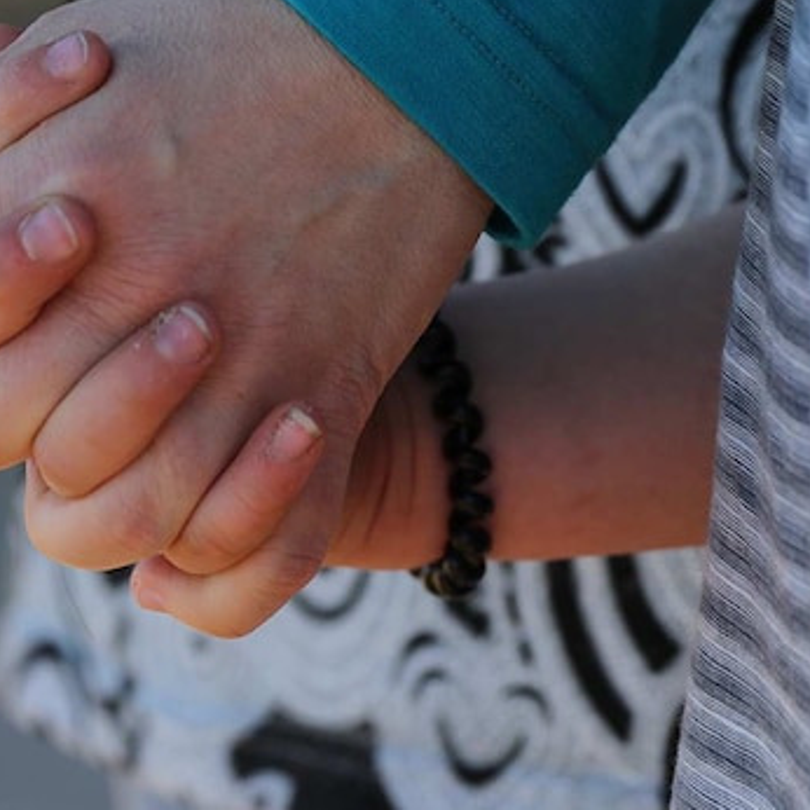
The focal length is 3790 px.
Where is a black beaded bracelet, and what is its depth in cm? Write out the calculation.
Location: (462, 467)
Endpoints: (445, 324), (467, 593)
Apparent size = √((467 - 445)² + (593 - 324)²) = 270 px
Actual size ≈ 5.0 cm
Depth = focal length · actual size / apparent size = 3790 · 5.0 / 270 = 70.2 cm
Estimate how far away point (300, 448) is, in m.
0.614
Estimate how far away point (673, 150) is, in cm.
76.0
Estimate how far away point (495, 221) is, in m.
0.639
